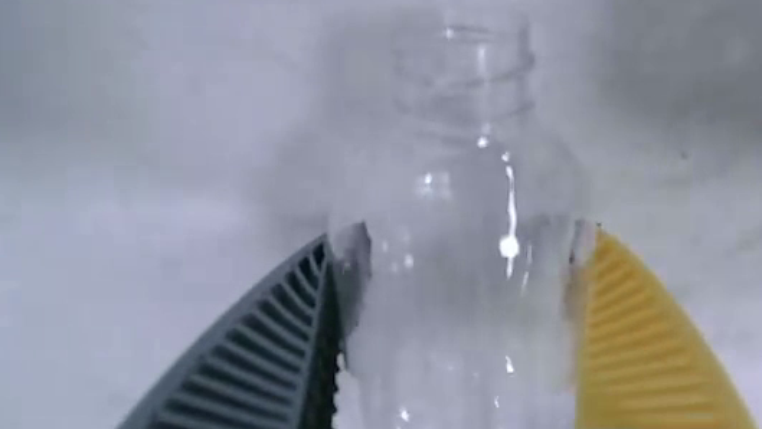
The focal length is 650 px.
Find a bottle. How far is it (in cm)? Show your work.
Pixel: (470, 196)
Opposite edges: (334, 249), (571, 249)
Apparent span = 571 - 334 = 237 px
True span ≈ 4.9 cm
Distance from the camera = focal length · true span / apparent span = 650 · 4.9 / 237 = 13.4 cm
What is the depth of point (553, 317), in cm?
13.0
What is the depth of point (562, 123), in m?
0.117
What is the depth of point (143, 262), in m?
0.129
